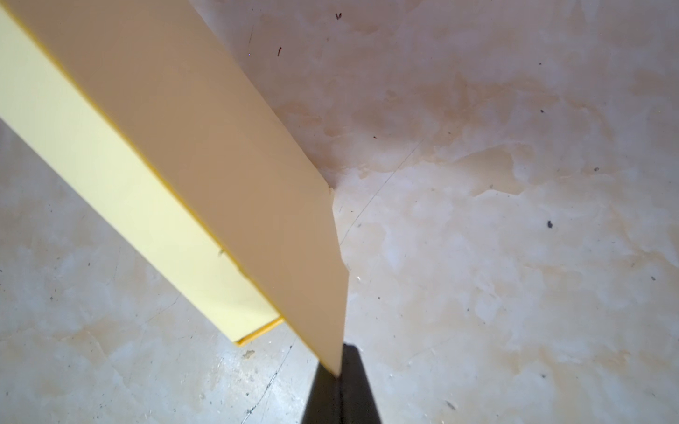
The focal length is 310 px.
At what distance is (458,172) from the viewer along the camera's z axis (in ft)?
0.66

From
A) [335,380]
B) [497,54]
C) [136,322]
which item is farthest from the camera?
[136,322]

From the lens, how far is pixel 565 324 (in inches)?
7.69

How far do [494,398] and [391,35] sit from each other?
228mm

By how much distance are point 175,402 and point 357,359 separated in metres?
0.22

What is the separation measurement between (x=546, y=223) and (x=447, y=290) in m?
0.07

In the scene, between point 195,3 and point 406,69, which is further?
point 195,3

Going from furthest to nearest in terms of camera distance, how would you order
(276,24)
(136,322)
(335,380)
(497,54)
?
(136,322) → (276,24) → (497,54) → (335,380)

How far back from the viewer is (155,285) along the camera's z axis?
9.56 inches

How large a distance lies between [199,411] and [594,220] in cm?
29.1

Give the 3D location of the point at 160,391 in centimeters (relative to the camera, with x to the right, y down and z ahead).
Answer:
(-13.5, 12.6, 24.4)

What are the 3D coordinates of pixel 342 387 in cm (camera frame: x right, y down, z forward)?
(0.1, 3.9, 7.8)

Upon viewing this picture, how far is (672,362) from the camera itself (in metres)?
0.19

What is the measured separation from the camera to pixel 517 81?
7.66 inches

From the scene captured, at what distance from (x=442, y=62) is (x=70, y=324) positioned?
0.34m

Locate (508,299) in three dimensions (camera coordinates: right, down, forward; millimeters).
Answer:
(104, 50, 200)

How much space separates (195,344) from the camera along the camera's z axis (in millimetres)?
238

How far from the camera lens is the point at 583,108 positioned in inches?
7.44

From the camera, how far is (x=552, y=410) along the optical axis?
0.650ft

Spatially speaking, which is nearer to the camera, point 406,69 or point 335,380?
point 335,380

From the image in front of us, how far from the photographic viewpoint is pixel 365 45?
0.21 metres

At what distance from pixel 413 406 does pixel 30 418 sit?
0.31m
